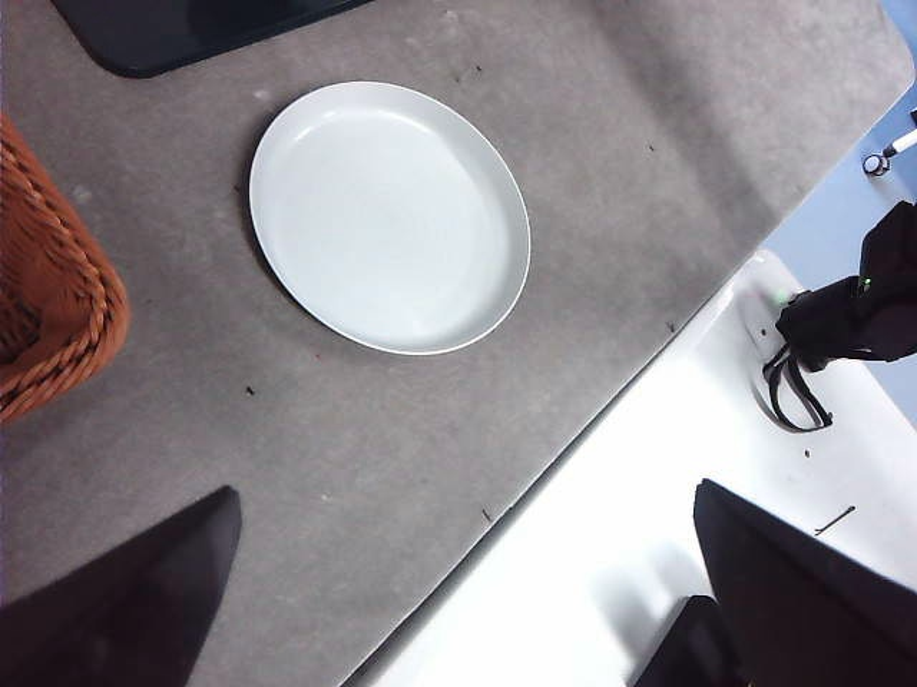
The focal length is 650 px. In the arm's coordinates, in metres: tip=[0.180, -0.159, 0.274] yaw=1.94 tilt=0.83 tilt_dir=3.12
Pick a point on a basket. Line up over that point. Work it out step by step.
Basket: pixel (50, 286)
Going straight down, the gripper lands at: (286, 573)
Error right in the picture ≈ -0.124 m
Error up in the picture ≈ 0.119 m
Picture right, in the arm's axes = (cos(yaw), sin(yaw)) = (cos(1.94), sin(1.94)) = (-0.361, 0.933)
Picture up, in the arm's axes = (-sin(yaw), cos(yaw)) = (-0.933, -0.361)
Move = error right * picture right + error up * picture up = -0.124 * (-0.361, 0.933) + 0.119 * (-0.933, -0.361) = (-0.066, -0.159) m
Target = tip + move = (0.180, -0.159) + (-0.066, -0.159) = (0.114, -0.318) m
Distance to move = sqrt((-0.066)^2 + (-0.159)^2) = 0.172 m
Lined up before moving (within 0.02 m)? 0.172 >= 0.02, so no
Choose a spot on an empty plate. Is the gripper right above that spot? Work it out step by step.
Empty plate: pixel (389, 215)
Going straight down, the gripper lands at: (286, 573)
Error right in the picture ≈ 0.041 m
Error up in the picture ≈ 0.221 m
Picture right, in the arm's axes = (cos(yaw), sin(yaw)) = (cos(1.94), sin(1.94)) = (-0.361, 0.933)
Picture up, in the arm's axes = (-sin(yaw), cos(yaw)) = (-0.933, -0.361)
Move = error right * picture right + error up * picture up = 0.041 * (-0.361, 0.933) + 0.221 * (-0.933, -0.361) = (-0.221, -0.042) m
Target = tip + move = (0.180, -0.159) + (-0.221, -0.042) = (-0.041, -0.201) m
Distance to move = sqrt((-0.221)^2 + (-0.042)^2) = 0.225 m
Lined up (within 0.02 m)? 0.225 >= 0.02, so no
